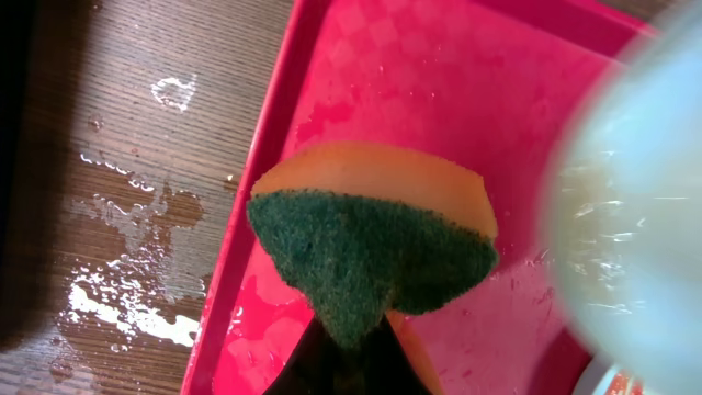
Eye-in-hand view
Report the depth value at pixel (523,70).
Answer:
189 mm
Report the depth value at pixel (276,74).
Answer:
167 mm
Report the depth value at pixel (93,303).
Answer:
191 mm
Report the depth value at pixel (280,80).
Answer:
169 mm
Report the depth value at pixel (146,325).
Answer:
196 mm
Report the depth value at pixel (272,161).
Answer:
183 mm
